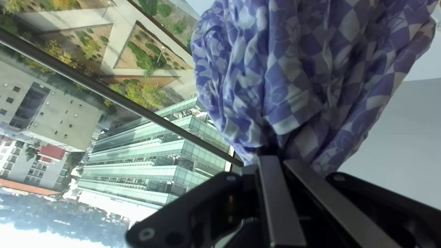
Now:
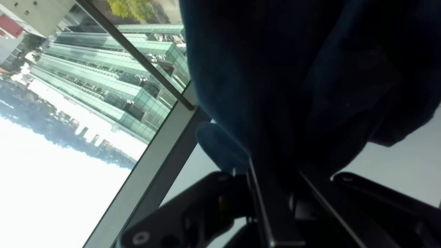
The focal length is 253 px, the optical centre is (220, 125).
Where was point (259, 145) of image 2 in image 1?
moved
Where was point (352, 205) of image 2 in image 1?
on the gripper
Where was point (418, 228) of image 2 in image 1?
on the gripper
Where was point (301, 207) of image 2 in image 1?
on the gripper
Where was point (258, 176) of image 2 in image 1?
on the gripper
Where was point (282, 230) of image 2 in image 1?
on the gripper
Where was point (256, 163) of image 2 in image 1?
on the gripper
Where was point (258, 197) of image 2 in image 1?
on the gripper
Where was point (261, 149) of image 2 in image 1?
moved
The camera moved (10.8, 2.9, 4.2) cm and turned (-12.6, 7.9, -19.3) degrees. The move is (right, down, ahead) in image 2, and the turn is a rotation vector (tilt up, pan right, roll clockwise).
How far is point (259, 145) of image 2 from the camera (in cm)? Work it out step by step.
Match in image 1: it moved, so can't triangulate
Depth by eye: about 13.7 cm
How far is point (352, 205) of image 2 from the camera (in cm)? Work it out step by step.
Match in image 1: it moves with the camera, so can't triangulate
Depth by eye: about 9.3 cm
